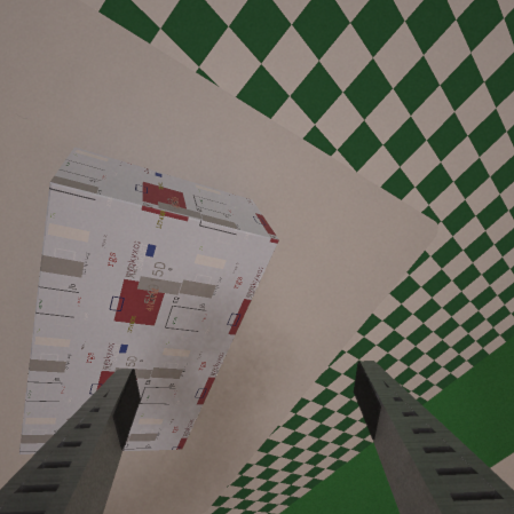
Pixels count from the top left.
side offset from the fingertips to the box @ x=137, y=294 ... 6.2 centimetres left.
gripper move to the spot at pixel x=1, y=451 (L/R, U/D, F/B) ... 23.9 centimetres left / 22.9 centimetres down / 15.5 centimetres forward.
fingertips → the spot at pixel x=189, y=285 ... 11.0 centimetres.
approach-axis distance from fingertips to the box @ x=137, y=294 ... 9.6 centimetres.
